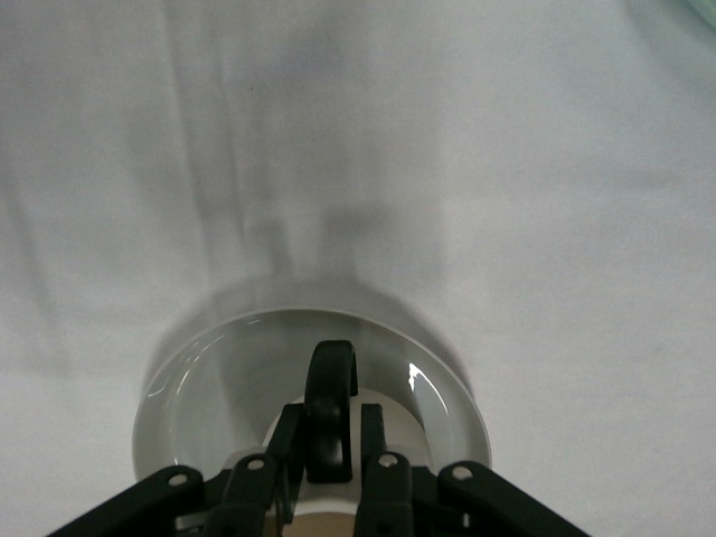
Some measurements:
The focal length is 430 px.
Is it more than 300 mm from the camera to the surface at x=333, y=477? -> No
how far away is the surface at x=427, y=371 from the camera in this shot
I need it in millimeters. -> 214
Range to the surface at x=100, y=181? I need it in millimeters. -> 199
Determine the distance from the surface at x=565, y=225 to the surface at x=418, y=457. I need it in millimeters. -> 122
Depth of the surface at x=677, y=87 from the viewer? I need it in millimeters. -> 178
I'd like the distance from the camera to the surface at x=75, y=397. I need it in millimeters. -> 232
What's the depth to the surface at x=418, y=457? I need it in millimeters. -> 187
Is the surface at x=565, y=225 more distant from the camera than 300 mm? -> No
